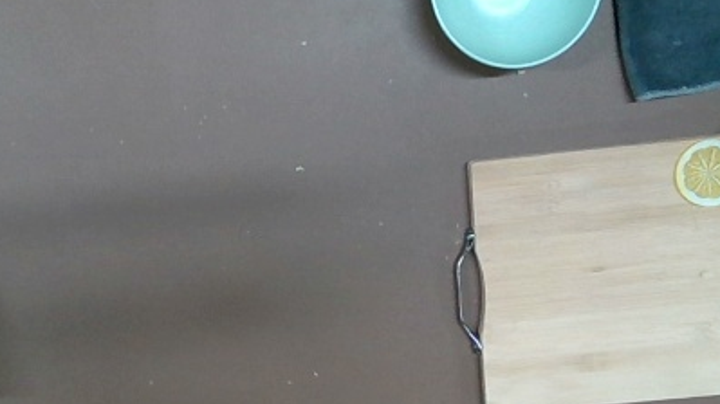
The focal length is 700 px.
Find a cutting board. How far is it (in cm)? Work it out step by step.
Pixel: (616, 282)
Edge pixels: (656, 142), (677, 397)
Size in the image = sqrt((677 - 656)^2 + (397 - 142)^2) = 256 px
Real size ≈ 23.8 cm
Distance = focal length * real size / size in the image = 700 * 23.8 / 256 = 65.1 cm
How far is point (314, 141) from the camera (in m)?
0.610
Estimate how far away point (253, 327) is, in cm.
64.4
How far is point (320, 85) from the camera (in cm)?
60.1
